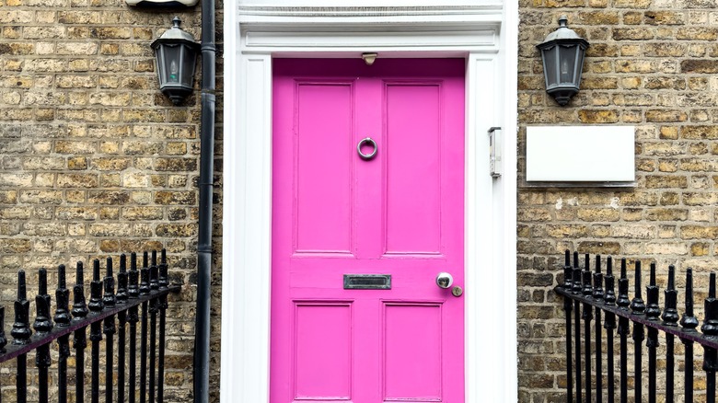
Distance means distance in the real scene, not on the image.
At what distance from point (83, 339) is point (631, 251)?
260cm

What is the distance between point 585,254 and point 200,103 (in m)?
2.11

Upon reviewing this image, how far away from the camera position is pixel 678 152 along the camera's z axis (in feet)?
10.2

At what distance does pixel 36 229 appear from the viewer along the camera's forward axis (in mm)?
3170

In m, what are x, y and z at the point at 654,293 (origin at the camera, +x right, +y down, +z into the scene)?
(0.99, 0.31, 2.01)

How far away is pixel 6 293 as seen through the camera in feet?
10.4

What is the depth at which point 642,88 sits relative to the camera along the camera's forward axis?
3.14m

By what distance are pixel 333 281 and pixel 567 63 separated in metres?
1.69

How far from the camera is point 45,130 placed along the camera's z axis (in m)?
3.19

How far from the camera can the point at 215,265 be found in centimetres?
316

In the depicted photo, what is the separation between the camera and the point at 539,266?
3137 mm

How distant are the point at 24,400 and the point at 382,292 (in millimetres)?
1926

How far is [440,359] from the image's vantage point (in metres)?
3.31

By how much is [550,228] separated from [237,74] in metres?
1.87

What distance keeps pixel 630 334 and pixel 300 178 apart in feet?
6.30

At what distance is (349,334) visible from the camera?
131 inches

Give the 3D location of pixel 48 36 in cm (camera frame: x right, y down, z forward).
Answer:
(-167, -89, 321)

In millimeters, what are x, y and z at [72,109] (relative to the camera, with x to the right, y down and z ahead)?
(-1537, -491, 3203)
